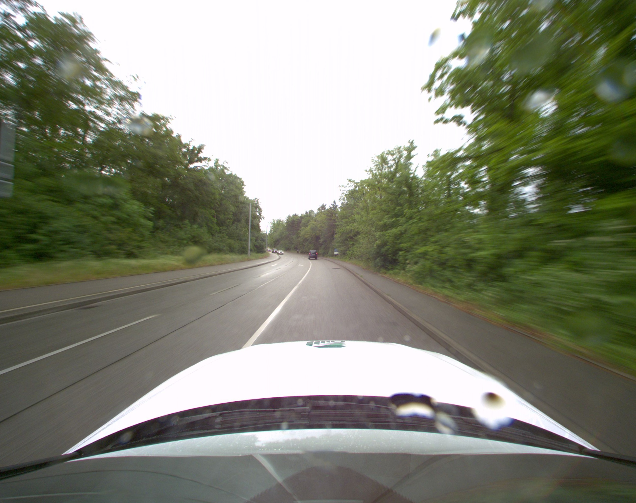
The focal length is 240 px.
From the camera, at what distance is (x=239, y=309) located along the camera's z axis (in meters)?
6.34

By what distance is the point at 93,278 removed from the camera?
10.6 m

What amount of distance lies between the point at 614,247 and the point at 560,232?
191 centimetres

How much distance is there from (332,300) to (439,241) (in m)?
5.73

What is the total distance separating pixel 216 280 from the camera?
13.1m

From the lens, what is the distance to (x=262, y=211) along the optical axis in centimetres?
6991

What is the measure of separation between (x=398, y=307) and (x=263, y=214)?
215 ft

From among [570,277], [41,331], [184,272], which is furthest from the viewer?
[184,272]

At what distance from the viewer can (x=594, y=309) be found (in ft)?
11.7

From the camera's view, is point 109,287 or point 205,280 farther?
point 205,280

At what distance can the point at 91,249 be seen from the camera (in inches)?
489

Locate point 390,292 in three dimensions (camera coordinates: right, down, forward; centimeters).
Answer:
(229, 142, 800)

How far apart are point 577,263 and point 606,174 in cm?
336

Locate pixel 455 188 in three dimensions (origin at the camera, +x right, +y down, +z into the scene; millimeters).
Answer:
(7138, -3295, 12813)

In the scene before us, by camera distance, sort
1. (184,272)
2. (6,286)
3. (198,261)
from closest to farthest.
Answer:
(6,286) → (184,272) → (198,261)

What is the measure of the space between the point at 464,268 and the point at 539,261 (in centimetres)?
209

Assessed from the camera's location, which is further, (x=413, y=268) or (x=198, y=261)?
(x=198, y=261)

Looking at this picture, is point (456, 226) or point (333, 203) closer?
point (456, 226)

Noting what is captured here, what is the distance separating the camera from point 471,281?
665 centimetres

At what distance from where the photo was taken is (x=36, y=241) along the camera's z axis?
1027cm

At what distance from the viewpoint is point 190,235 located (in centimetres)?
2381

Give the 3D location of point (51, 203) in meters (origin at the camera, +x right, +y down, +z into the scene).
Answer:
(-12.62, -2.13, 11.07)

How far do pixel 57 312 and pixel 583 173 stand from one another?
44.4 feet
